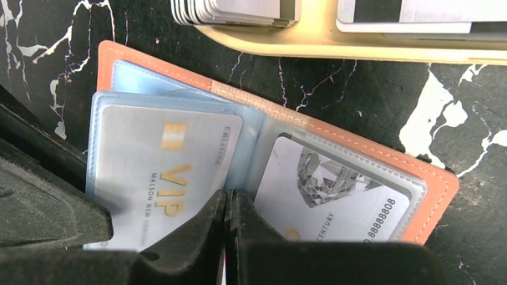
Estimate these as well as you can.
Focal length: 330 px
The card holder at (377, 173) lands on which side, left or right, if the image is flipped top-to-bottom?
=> right
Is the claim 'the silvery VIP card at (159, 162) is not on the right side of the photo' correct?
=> yes
